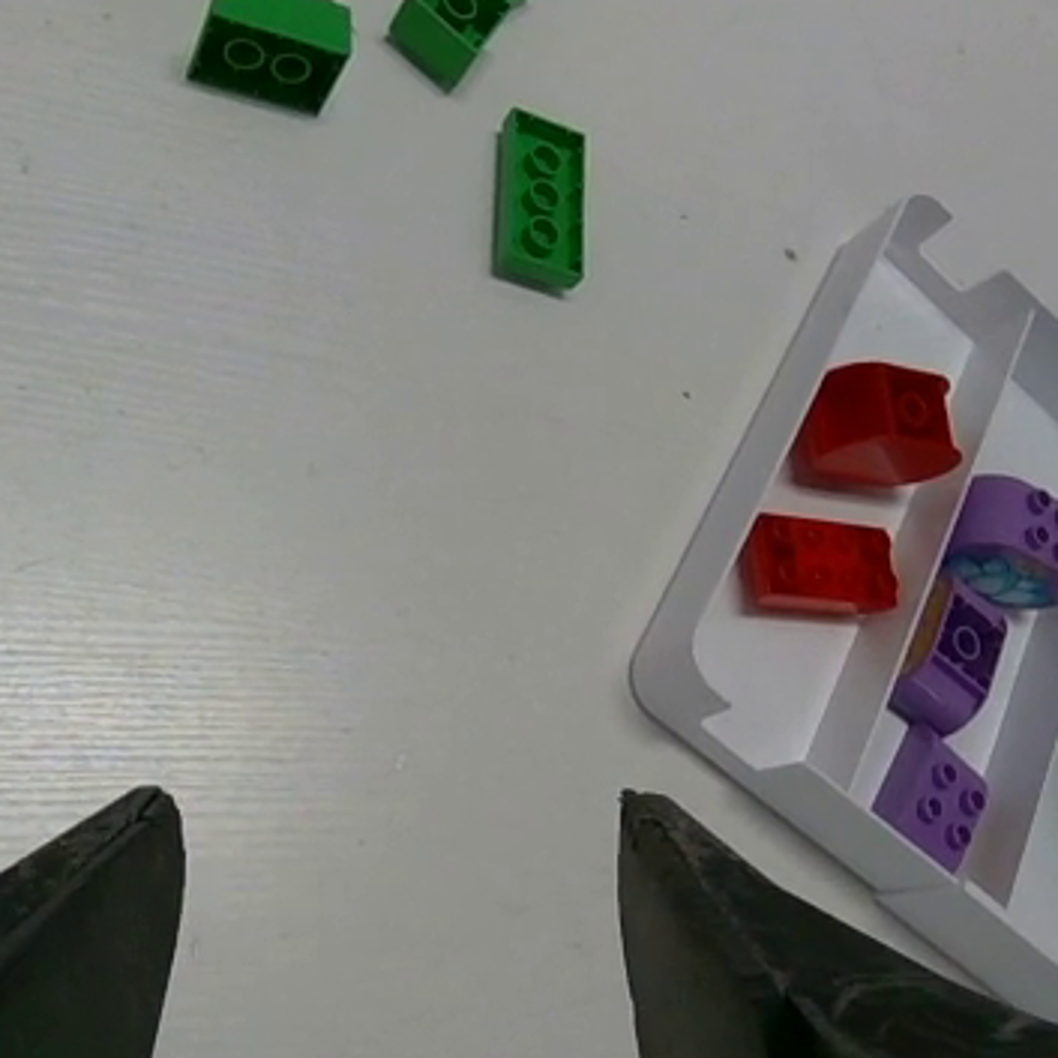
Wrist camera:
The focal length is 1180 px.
Input: is the purple brick seen at (930, 795) over 2 centimetres wide
Reply YES or NO.
Output: YES
